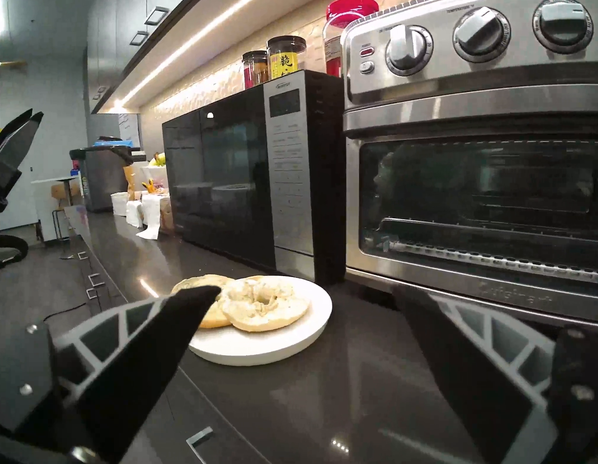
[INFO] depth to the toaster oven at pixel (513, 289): 23.8cm
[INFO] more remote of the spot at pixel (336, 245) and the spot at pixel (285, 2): the spot at pixel (285, 2)
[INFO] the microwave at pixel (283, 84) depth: 37.1cm
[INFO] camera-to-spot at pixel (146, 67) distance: 109.9cm
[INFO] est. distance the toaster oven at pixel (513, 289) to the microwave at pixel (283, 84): 35.8cm
